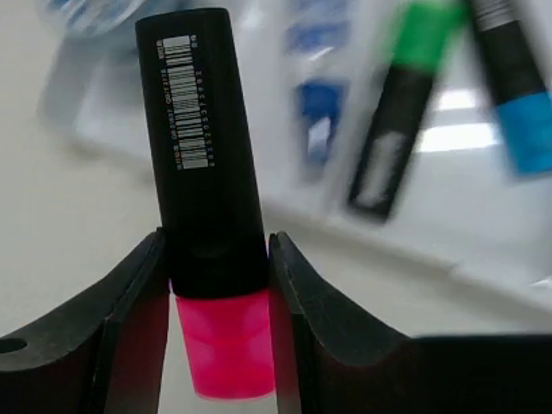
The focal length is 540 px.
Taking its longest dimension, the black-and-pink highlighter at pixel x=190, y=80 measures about 10.1 cm.
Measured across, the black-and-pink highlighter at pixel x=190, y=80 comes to 2.6 cm.
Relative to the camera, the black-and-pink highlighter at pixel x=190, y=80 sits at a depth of 13.3 cm.
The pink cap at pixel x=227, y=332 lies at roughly 13.8 cm from the camera.
